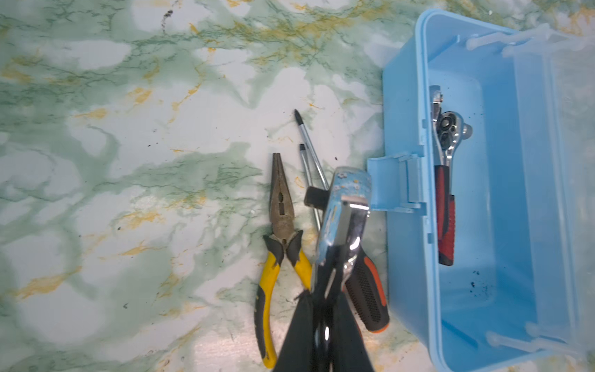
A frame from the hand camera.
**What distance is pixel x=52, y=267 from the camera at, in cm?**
19.0 centimeters

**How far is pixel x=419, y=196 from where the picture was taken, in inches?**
6.6 inches

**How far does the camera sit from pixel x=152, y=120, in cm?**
20.3 centimeters

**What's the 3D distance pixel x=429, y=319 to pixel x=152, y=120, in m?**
0.255 meters

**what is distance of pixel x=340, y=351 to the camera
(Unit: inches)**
2.6 inches

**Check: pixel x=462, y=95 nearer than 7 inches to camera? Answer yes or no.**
no

